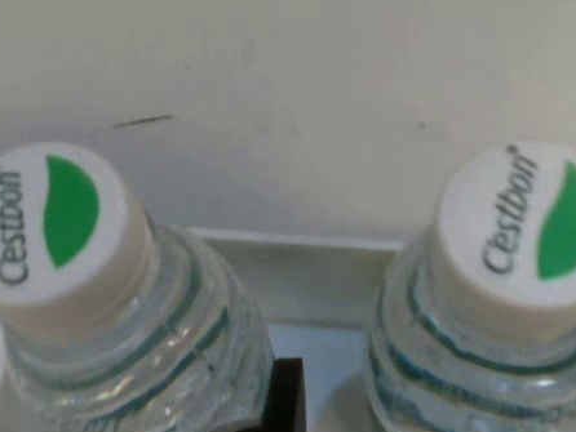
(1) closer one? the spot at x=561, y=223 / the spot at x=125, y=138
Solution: the spot at x=561, y=223
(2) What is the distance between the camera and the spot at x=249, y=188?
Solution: Depth: 36.0 cm.
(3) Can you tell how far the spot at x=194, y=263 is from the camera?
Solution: About 17.2 cm.
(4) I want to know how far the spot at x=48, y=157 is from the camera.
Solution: I'd say 14.4 cm.
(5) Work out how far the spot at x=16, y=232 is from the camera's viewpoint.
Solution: 13.7 cm, roughly.
